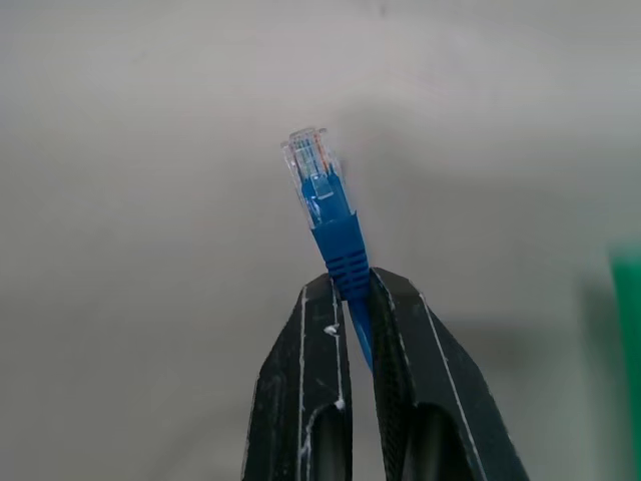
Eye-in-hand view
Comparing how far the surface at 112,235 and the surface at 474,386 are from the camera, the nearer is the surface at 474,386.
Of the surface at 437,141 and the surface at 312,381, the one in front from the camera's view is the surface at 312,381.
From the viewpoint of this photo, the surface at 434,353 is 6.7 cm away.
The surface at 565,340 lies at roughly 11.0 cm from the camera.
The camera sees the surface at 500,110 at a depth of 12.2 cm.
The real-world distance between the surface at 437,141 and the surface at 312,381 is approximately 8.6 cm.
